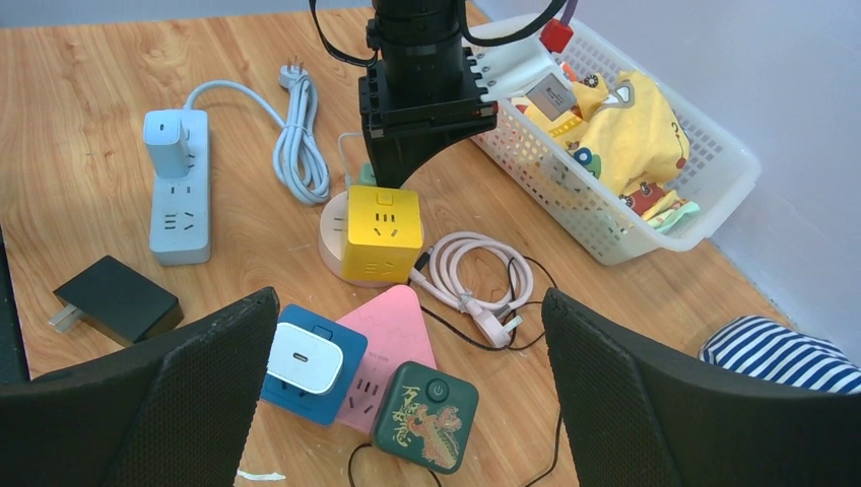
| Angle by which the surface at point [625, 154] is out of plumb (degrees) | 45° |
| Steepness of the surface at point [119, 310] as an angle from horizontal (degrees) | 1° |
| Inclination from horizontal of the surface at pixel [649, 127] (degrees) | 30° |
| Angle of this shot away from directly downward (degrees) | 38° |
